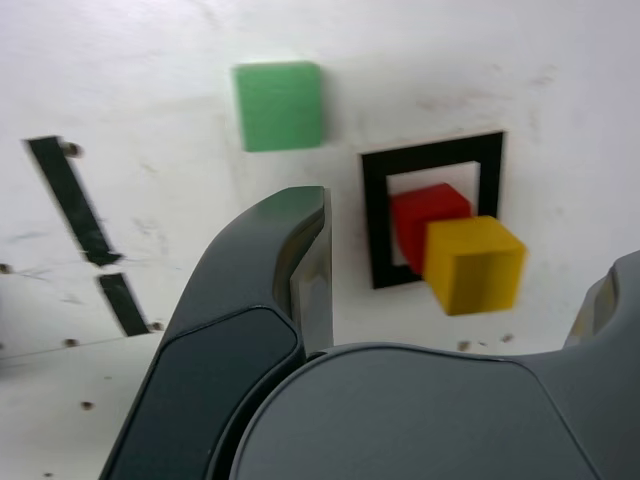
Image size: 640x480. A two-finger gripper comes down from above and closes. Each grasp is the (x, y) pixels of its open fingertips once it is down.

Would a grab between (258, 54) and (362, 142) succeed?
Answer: No

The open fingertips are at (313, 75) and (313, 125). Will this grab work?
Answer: No

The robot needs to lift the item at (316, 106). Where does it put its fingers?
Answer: [[223, 105], [334, 100]]

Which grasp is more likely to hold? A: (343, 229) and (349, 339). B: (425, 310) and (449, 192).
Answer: B

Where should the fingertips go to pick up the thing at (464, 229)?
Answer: [[388, 257], [533, 233]]

